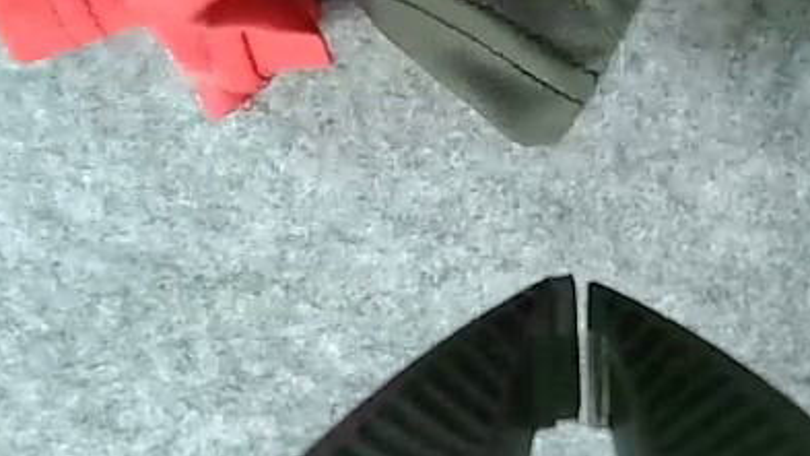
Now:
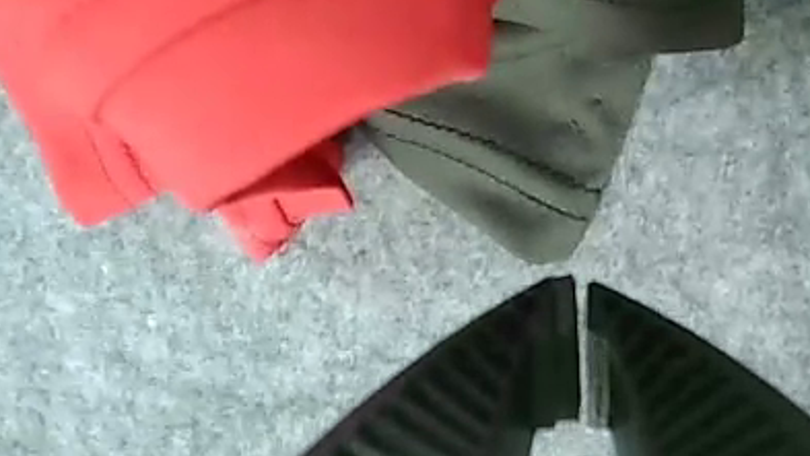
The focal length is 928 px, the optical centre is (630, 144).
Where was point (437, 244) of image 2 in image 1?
[413, 120]
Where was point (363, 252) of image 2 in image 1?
[331, 122]
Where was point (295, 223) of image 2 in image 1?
[264, 76]
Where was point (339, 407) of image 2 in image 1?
[286, 287]
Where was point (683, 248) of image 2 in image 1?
[676, 145]
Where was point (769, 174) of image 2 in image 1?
[776, 75]
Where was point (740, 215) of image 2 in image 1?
[740, 116]
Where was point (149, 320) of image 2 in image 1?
[84, 176]
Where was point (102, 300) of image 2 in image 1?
[31, 149]
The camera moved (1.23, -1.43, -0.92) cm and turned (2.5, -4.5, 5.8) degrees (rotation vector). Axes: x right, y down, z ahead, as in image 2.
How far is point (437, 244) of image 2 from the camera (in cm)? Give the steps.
Match in image 1: (413, 120)
Lens distortion: small
Corrected for the turn = (413, 120) rotated by (-2.5, 4.5, -5.8) degrees = (489, 179)
Parallax in y = 179 − 244 = -65 px
Pixels from centre = 179 − 144 = 35 px
Depth = (focal length × move down − pixels from centre × move ahead) ÷ parallax = (928 × (-1.43) − 35 × (-0.92)) ÷ (-65) = (-1327.04 − (-32.2)) ÷ (-65) = -1294.84 ÷ (-65) = 19.9 cm
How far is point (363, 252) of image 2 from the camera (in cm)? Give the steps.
Match in image 1: (331, 122)
Lens distortion: small
Corrected for the turn = (331, 122) rotated by (-2.5, 4.5, -5.8) degrees = (411, 189)
Parallax in y = 189 − 252 = -63 px
Pixels from centre = 189 − 144 = 45 px
Depth = (focal length × move down − pixels from centre × move ahead) ÷ parallax = (928 × (-1.43) − 45 × (-0.92)) ÷ (-63) = (-1327.04 − (-41.4)) ÷ (-63) = -1285.64 ÷ (-63) = 20.4 cm
